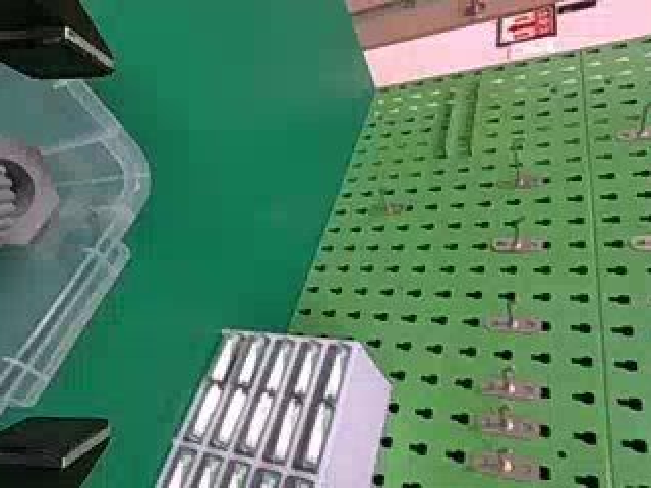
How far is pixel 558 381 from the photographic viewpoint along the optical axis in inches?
22.67

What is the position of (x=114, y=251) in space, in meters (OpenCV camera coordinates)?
(-0.170, 0.006, 0.354)

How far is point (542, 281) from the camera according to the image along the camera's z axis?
675 mm

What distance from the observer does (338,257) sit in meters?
0.877

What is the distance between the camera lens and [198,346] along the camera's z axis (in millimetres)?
615

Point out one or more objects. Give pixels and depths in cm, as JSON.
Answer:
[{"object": "bin", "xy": [114, 238], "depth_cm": 35.1}]

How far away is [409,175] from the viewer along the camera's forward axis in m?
0.948

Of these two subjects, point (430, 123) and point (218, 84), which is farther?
point (430, 123)

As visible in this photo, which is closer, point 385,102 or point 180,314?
point 180,314

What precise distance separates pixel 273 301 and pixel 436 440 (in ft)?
1.138

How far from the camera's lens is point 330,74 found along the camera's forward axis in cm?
98.7

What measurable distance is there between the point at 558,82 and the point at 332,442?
0.893 metres

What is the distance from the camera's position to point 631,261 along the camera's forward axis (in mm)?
639

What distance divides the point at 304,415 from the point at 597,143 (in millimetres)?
716

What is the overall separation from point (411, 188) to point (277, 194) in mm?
296

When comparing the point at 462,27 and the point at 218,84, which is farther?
the point at 462,27

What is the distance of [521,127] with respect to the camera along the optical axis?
2.986 feet

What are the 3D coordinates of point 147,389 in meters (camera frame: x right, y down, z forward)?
(-0.219, 0.179, 0.538)
